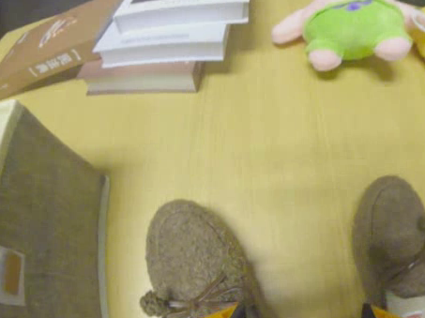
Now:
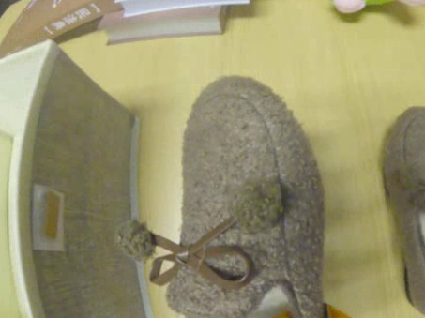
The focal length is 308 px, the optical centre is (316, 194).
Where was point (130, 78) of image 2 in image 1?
[104, 136]
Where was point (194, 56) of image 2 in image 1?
[167, 115]
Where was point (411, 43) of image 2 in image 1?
[389, 101]
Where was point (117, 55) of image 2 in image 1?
[93, 110]
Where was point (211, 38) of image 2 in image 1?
[185, 97]
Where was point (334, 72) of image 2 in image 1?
[306, 136]
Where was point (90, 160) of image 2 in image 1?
[54, 223]
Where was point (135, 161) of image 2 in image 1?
[104, 222]
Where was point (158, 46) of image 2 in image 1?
[133, 101]
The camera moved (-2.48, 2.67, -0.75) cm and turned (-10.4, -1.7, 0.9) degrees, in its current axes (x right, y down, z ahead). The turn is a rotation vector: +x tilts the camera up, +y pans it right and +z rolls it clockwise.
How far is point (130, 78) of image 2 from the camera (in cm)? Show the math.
In image 1: (104, 136)
Lens distortion: too large to triangulate
Depth ≈ 30.2 cm
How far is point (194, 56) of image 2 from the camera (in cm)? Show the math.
In image 1: (167, 115)
Lens distortion: too large to triangulate
Depth ≈ 32.0 cm
